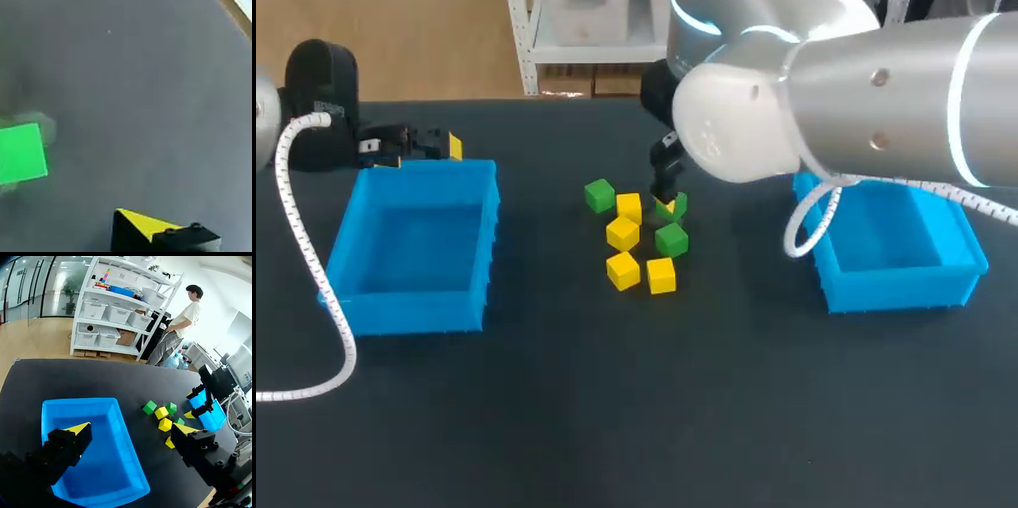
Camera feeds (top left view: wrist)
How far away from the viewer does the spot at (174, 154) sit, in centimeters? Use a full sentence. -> The spot at (174, 154) is at a depth of 20.1 cm.
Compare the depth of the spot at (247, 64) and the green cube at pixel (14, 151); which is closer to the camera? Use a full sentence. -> Between the spot at (247, 64) and the green cube at pixel (14, 151), the lens is nearest to the green cube at pixel (14, 151).
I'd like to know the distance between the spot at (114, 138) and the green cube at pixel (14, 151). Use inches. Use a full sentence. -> The direct distance between the spot at (114, 138) and the green cube at pixel (14, 151) works out to 2.9 in.
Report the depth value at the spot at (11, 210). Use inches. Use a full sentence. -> The spot at (11, 210) has a depth from the camera of 6.0 in.
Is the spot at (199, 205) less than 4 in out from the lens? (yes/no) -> No
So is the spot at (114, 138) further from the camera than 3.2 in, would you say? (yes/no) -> Yes
